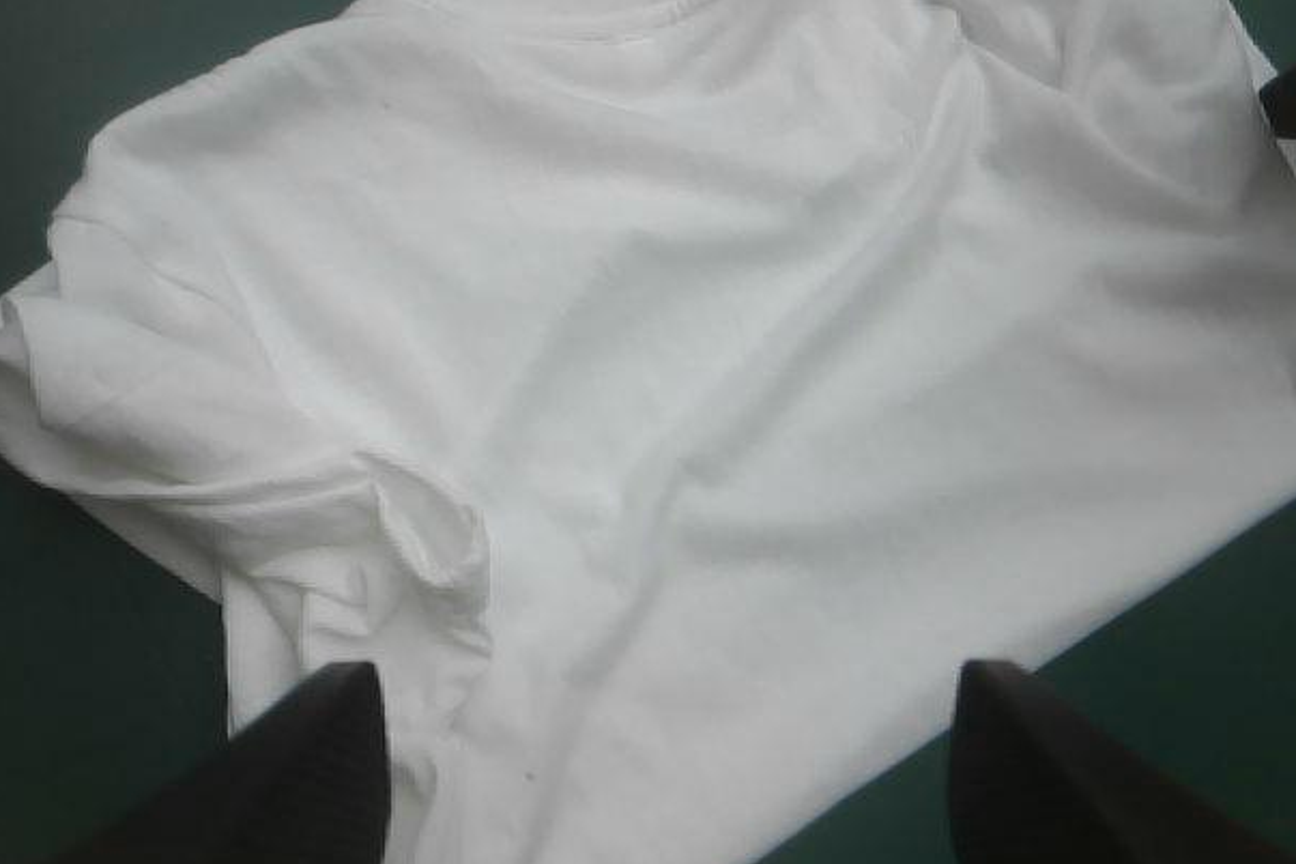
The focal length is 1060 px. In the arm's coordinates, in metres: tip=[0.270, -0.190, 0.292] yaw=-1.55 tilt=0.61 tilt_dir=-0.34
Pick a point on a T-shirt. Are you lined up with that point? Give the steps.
T-shirt: at (742, 381)
Where the gripper would land if lowered straight down: (511, 706)
Offset right in the picture ≈ 0.078 m
Offset up in the picture ≈ 0.103 m
Picture right, in the arm's axes = (cos(yaw), sin(yaw)) = (cos(-1.55), sin(-1.55)) = (0.021, -1.000)
Picture up, in the arm's axes = (-sin(yaw), cos(yaw)) = (1.000, 0.021)
Move = offset right × picture right + offset up × picture up = 0.078 × (0.021, -1.000) + 0.103 × (1.000, 0.021) = (0.105, -0.076) m
Target = tip + move = (0.270, -0.190) + (0.105, -0.076) = (0.375, -0.266) m
Length of the move = √(0.105² + (-0.076)²) = 0.130 m
Lined up (within 0.02 m)? 0.130 ≥ 0.02, so no
